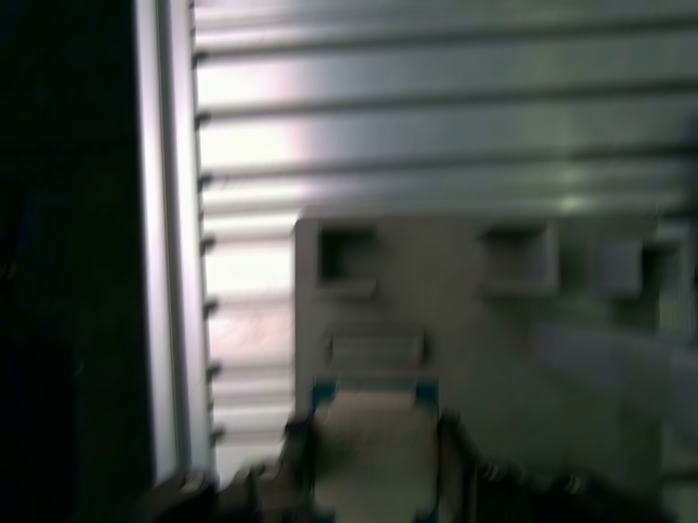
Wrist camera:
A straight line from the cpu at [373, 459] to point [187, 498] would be 7 cm long.
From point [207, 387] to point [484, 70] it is 26 cm.
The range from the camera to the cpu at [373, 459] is 15 cm.
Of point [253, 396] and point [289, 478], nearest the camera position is point [289, 478].
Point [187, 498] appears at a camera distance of 10 cm.
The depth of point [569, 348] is 21 cm.
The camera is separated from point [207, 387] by 27 cm.
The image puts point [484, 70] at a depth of 27 cm.
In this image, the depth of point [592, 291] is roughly 26 cm.
